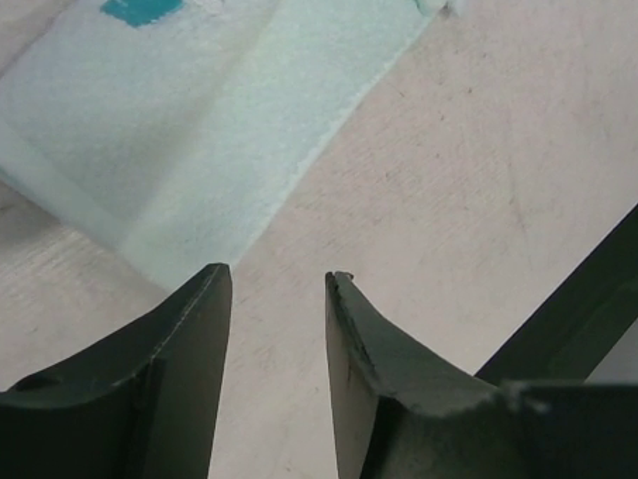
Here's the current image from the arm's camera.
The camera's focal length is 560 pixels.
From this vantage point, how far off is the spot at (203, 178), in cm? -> about 21.7 centimetres
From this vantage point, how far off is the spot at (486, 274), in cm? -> about 36.3 centimetres
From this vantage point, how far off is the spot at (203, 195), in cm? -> about 21.9 centimetres
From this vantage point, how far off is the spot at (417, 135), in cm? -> about 28.5 centimetres
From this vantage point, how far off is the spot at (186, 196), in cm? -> about 21.5 centimetres
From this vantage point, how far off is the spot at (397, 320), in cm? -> about 32.1 centimetres
